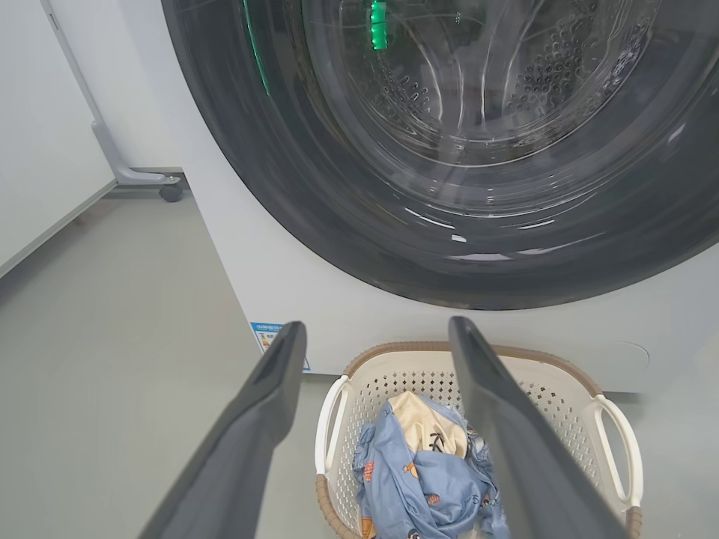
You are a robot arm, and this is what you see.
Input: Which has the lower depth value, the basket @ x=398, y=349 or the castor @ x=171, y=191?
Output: the basket
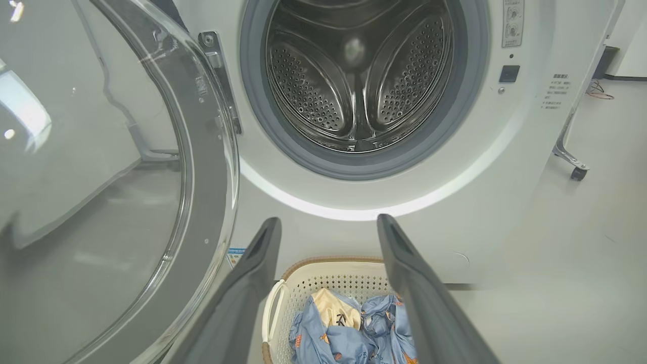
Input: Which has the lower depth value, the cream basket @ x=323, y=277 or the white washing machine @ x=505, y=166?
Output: the white washing machine
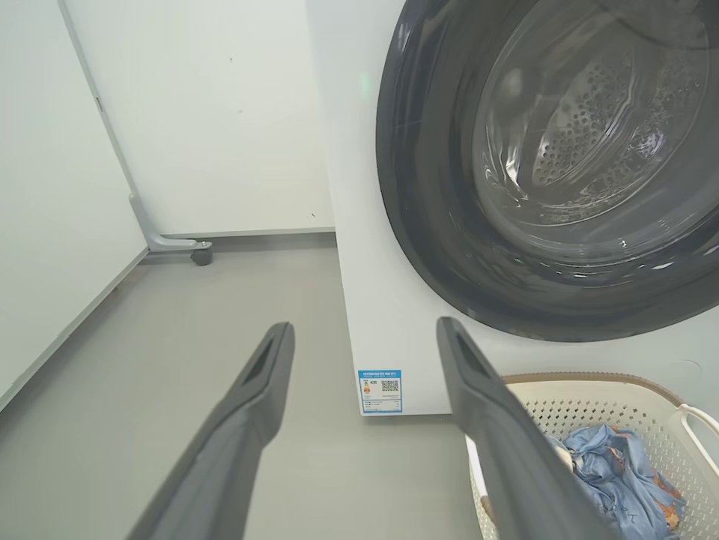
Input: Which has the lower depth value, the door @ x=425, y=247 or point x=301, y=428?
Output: the door @ x=425, y=247
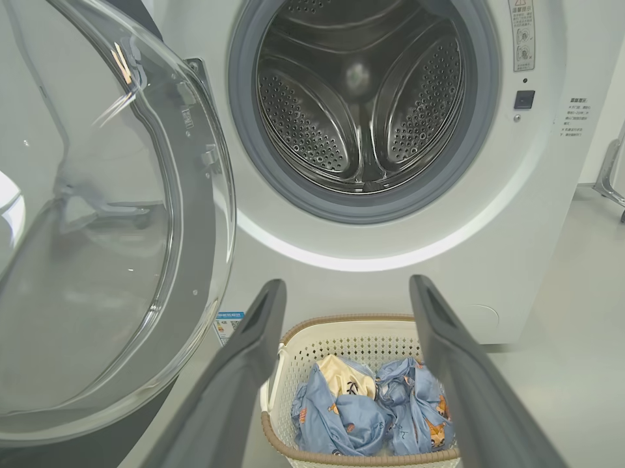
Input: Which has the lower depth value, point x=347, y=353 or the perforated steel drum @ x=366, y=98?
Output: point x=347, y=353
